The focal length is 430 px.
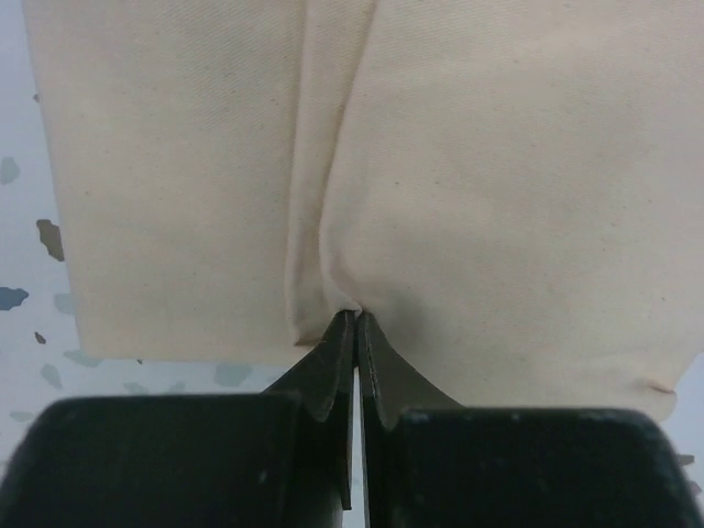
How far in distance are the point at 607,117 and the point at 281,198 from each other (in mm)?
107

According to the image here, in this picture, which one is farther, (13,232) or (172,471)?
(13,232)

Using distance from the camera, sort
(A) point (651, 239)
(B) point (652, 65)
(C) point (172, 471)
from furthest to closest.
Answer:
(A) point (651, 239) → (B) point (652, 65) → (C) point (172, 471)

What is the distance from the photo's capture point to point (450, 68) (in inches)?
5.00

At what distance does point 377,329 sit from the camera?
0.409ft

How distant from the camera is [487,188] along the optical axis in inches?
5.57

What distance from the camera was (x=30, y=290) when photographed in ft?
0.574

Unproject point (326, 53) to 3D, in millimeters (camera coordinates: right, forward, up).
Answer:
(-10, 126, 64)

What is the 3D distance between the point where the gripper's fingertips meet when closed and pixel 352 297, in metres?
0.011

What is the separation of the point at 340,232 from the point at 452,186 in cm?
4.0

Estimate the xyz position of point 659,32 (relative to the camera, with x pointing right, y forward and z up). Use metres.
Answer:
(0.087, 0.125, 0.070)

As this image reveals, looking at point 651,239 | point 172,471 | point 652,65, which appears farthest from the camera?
point 651,239

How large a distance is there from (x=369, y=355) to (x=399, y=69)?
0.083 meters

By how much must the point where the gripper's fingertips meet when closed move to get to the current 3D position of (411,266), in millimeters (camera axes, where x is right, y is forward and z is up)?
(19, 1, 19)

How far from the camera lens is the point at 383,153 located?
13.6cm

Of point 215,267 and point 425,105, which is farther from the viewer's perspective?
point 215,267

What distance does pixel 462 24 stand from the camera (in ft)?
0.399

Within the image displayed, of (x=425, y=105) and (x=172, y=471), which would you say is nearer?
(x=172, y=471)

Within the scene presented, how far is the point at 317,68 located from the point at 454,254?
0.074m

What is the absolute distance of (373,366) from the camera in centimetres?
9.5

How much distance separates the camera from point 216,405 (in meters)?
0.034

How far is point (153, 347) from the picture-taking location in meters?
0.166

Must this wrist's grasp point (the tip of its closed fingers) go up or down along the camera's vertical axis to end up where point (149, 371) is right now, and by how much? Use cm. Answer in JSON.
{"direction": "down", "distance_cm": 2.6}

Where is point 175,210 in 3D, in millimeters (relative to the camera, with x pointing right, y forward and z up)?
(-62, 145, 20)

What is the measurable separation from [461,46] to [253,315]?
0.113 metres

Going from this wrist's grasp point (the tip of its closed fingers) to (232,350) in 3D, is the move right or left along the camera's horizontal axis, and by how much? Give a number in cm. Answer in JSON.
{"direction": "left", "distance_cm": 4.8}

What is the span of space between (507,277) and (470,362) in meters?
0.037
